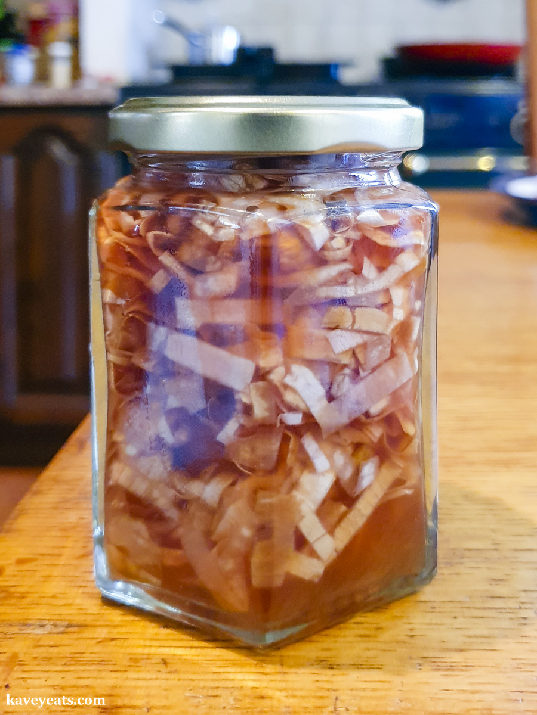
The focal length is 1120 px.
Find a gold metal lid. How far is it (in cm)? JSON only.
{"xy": [266, 124], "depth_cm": 22.2}
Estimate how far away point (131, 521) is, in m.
0.25
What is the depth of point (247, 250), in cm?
22.6
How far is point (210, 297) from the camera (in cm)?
23.1
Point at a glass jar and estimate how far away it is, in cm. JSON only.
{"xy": [262, 363], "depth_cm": 22.9}
